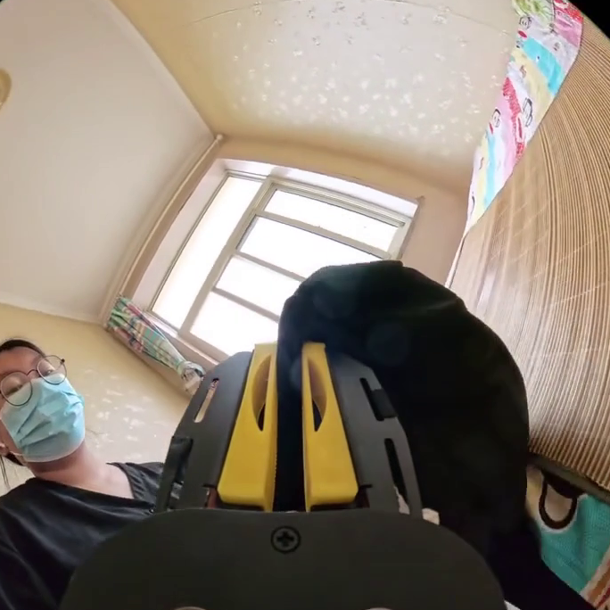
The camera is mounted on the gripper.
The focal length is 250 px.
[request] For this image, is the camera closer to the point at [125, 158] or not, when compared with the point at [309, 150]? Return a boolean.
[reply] true
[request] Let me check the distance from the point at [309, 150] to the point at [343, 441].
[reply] 269 cm
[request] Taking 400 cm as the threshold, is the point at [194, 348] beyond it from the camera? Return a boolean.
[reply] false
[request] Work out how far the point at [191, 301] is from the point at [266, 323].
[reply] 84 cm
